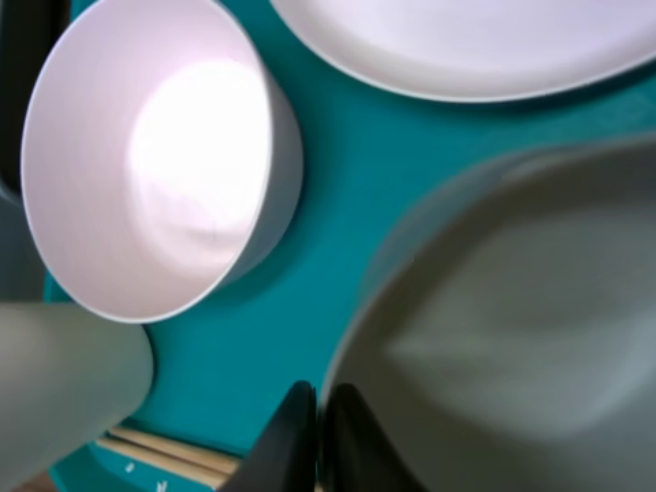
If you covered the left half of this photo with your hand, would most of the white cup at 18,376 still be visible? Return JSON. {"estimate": "no"}
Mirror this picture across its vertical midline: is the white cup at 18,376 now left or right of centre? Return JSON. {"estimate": "right"}
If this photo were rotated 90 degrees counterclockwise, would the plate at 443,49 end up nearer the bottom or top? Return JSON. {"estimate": "top"}
